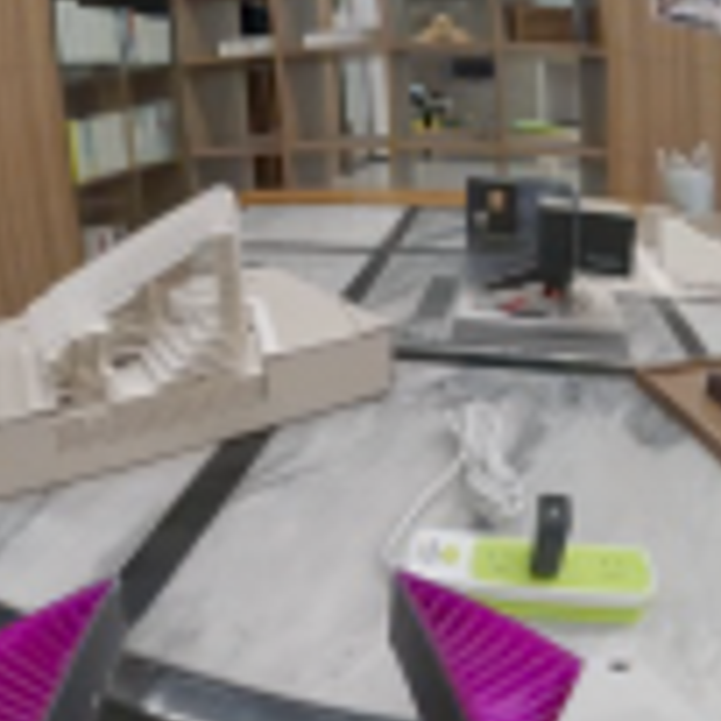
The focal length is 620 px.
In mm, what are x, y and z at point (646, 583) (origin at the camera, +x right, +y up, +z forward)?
(225, -166, 411)

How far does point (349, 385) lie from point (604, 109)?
2.685m

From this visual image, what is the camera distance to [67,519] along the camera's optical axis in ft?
1.727

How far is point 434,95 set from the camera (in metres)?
6.640

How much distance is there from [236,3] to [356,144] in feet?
4.884

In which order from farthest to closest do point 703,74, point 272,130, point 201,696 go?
1. point 272,130
2. point 703,74
3. point 201,696

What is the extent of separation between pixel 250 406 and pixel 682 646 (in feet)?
1.644

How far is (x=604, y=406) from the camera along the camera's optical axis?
72.7cm

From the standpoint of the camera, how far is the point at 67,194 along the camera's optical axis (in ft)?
7.011

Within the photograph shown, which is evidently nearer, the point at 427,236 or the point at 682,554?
the point at 682,554

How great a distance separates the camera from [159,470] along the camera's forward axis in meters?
0.611

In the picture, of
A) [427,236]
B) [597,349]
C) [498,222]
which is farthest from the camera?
[427,236]

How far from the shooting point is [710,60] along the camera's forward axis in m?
2.405

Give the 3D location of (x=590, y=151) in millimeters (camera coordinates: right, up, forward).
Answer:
(1193, 1016, 2836)

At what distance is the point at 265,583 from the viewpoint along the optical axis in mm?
466

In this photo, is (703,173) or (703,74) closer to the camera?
(703,173)

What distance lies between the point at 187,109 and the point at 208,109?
0.291 meters

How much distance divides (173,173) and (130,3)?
1.068m

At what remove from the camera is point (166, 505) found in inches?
21.90

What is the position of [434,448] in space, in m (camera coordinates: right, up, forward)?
(0.081, -0.093, 0.651)

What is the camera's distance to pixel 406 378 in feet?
2.666

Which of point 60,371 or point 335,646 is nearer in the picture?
point 335,646

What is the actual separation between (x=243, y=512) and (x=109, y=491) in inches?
5.62
